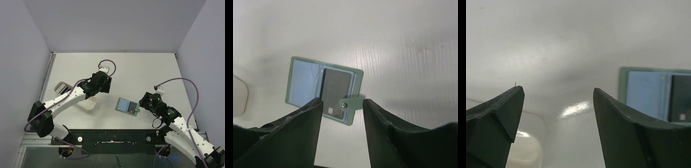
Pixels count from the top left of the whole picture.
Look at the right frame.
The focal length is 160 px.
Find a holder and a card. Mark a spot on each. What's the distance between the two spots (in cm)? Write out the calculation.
Holder: at (646, 95), depth ≈ 28.5 cm
Card: at (680, 97), depth ≈ 28.3 cm
Difference in the image plane ≈ 6.2 cm
Depth difference = 28.5 − 28.3 = 0.2 cm
Straight-line distance = √(difference in the image plane² + depth difference²) = √(6.2² + 0.2²) = 6.2 cm
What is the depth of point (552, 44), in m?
0.285
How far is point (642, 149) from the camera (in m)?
0.060
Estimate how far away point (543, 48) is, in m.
0.286
